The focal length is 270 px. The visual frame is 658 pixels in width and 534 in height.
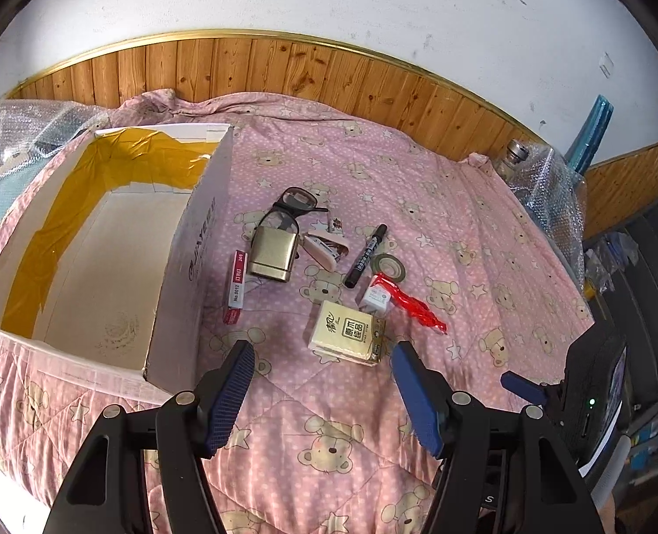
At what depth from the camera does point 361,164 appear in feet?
1.761

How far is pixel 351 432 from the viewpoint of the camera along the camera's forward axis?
0.737 feet

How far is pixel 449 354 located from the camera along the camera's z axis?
30.5 cm

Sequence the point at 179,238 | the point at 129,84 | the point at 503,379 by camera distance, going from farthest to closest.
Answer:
the point at 129,84, the point at 503,379, the point at 179,238

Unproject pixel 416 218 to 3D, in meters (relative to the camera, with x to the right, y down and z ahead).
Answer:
(0.159, -0.088, 0.467)

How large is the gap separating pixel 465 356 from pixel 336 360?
18.0 centimetres

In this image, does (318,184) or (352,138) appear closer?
(318,184)

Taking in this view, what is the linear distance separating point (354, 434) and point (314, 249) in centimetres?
22.3

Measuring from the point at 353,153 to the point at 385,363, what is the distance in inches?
17.59

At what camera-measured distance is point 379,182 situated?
51.0cm

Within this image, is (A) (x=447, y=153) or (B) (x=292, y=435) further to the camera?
(A) (x=447, y=153)

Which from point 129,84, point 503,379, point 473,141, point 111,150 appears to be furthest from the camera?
point 473,141

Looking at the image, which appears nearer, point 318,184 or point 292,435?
point 292,435

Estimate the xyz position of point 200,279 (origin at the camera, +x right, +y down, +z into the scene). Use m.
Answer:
(-0.126, 0.012, 0.243)

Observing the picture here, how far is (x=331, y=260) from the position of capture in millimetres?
329

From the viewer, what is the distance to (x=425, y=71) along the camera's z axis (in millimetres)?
512

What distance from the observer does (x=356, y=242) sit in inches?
15.23

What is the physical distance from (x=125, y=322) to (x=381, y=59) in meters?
0.703

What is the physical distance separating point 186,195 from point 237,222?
10.4cm

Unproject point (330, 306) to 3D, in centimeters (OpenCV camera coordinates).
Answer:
(0.2, 4.2, 28.4)

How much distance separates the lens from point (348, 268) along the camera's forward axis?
0.352 metres

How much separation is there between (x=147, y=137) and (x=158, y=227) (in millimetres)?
130

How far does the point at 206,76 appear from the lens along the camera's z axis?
0.475 metres
